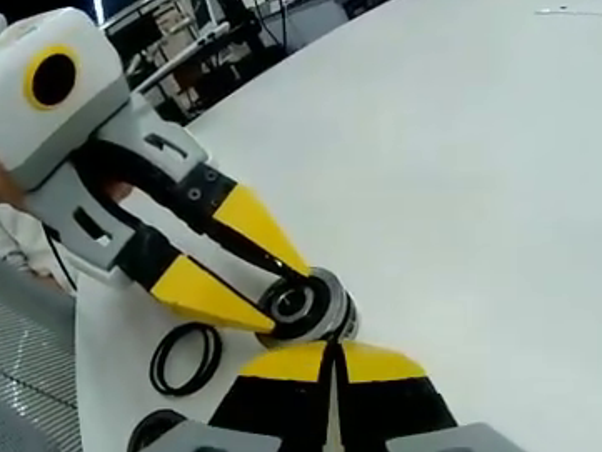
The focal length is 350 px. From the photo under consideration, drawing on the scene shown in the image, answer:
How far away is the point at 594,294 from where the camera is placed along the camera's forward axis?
0.305ft

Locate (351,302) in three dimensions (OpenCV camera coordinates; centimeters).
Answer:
(1.9, 3.1, 13.7)

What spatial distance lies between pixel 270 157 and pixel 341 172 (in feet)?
0.306

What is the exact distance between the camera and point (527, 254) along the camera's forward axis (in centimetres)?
12.2

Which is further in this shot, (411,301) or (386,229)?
(386,229)

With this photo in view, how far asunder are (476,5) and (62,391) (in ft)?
2.166

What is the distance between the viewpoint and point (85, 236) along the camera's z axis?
13.4 cm

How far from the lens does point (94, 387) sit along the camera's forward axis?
0.610ft

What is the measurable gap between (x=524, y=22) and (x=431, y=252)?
0.329 m

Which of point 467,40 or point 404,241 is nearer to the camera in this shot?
point 404,241

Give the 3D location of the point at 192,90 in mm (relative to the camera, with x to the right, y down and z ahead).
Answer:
(-1161, -1383, 3387)

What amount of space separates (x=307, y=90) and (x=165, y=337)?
1.094ft

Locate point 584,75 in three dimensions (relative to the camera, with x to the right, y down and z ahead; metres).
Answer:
(0.203, -0.100, 0.174)

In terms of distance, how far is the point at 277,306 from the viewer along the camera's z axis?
0.469 feet

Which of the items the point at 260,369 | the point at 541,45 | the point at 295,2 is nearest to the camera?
the point at 260,369

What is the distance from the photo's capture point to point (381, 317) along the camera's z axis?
0.139m

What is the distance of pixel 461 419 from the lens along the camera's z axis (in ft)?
0.305

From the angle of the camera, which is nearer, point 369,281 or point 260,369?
point 260,369

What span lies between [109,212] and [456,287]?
0.150m

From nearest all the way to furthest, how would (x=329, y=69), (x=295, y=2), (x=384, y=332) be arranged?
(x=384, y=332) → (x=329, y=69) → (x=295, y=2)

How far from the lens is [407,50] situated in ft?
1.196

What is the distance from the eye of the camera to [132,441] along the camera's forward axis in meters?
0.121

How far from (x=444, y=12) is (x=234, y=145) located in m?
0.377
